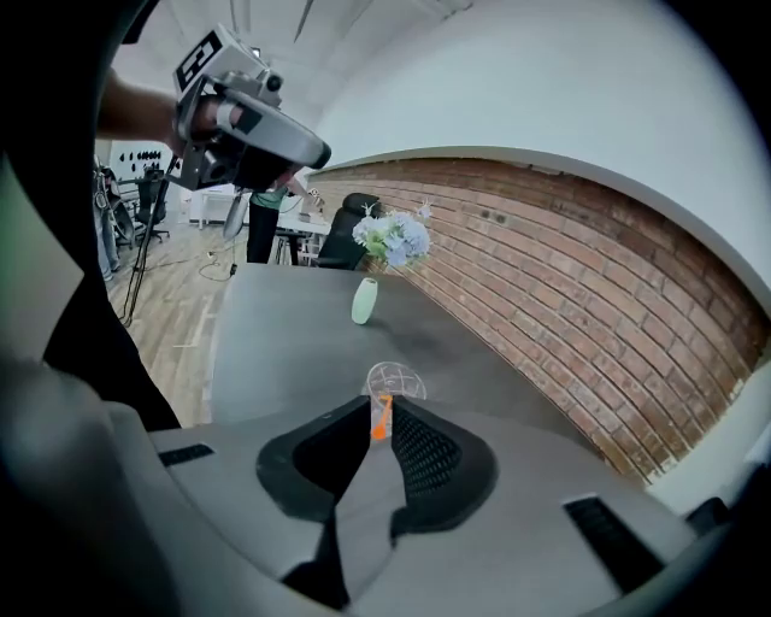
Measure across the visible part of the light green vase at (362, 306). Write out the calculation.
Actual size ≈ 12.9 cm
Edge pixels: (357, 323), (372, 278)
Size in the image = √((372 - 357)² + (323 - 278)²) = 47 px
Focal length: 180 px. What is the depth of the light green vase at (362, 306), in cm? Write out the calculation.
Depth = focal length · actual size / size in the image = 180 · 12.9 / 47 = 49.4 cm
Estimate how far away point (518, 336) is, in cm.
55.6
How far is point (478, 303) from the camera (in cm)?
68.2
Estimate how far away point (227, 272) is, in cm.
170.5
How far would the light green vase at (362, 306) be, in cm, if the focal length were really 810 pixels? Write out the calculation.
Depth = focal length · actual size / size in the image = 810 · 12.9 / 47 = 222.3 cm
